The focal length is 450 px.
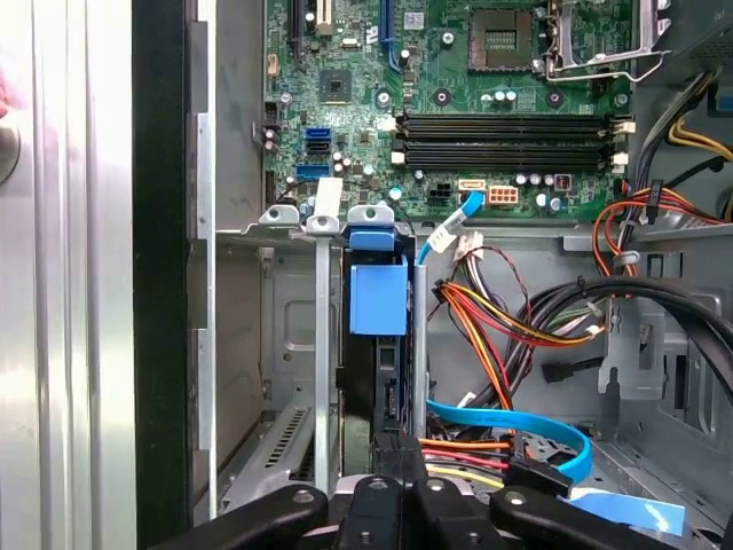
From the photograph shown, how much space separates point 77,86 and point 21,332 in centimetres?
18.8

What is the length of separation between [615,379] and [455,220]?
0.439ft

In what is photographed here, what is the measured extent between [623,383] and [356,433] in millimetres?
178

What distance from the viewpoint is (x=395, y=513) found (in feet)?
0.324

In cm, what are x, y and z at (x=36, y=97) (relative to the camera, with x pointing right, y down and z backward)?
(-24.4, -13.5, -33.1)

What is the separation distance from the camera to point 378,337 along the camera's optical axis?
0.566 ft

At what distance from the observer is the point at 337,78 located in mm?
302

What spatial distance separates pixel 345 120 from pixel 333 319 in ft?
0.580

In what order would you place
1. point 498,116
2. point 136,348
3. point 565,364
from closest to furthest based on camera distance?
point 136,348, point 498,116, point 565,364

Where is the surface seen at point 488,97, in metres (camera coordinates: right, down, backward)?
(0.081, -0.122, -0.300)

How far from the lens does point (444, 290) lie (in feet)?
0.906

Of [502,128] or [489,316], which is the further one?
[502,128]

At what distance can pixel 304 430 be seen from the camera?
269 millimetres

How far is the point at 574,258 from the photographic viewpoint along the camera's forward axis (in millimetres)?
312

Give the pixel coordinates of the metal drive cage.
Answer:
(288,345)

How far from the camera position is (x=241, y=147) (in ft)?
0.868

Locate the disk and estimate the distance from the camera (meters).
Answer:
[378,300], 0.168 meters

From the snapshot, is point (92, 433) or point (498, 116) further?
point (92, 433)

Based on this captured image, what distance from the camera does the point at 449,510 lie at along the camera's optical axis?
0.099 metres
